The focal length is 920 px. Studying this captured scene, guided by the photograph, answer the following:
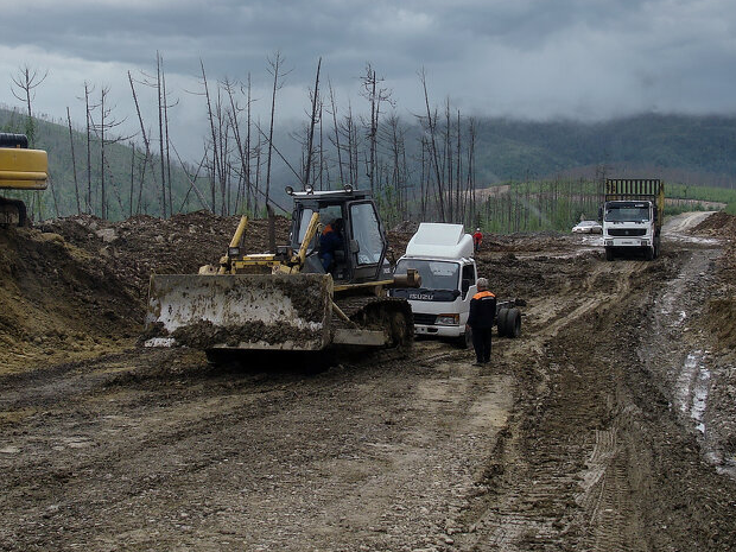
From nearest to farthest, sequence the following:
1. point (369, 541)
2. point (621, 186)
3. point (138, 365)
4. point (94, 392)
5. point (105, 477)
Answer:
point (369, 541)
point (105, 477)
point (94, 392)
point (138, 365)
point (621, 186)

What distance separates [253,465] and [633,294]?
64.8ft

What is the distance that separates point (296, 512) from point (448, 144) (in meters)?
52.6

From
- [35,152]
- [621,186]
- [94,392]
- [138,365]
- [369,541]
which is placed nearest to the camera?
[369,541]

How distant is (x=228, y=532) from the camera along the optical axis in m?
6.95

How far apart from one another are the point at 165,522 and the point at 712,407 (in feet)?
28.3

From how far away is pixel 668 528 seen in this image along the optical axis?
7605 millimetres

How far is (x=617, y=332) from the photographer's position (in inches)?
793

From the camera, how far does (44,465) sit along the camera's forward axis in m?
8.74

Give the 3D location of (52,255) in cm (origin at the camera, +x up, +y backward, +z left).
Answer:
(45, -2051, 700)

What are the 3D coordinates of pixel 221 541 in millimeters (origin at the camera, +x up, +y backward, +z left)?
(-1935, -6743, 1067)

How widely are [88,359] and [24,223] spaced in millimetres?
5798

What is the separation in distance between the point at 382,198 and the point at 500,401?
54.9m

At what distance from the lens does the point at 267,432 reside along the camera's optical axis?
10.3 m

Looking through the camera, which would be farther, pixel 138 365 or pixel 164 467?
pixel 138 365

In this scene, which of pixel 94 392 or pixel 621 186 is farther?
pixel 621 186

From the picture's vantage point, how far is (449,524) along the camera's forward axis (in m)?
7.45

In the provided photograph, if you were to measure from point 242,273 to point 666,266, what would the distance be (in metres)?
23.0

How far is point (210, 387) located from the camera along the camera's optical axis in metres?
13.2

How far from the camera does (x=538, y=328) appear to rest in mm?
21208

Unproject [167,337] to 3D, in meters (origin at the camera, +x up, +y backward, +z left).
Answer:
(-0.92, -13.74, 2.97)

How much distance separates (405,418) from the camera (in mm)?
11437

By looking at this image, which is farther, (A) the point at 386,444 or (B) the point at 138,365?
(B) the point at 138,365
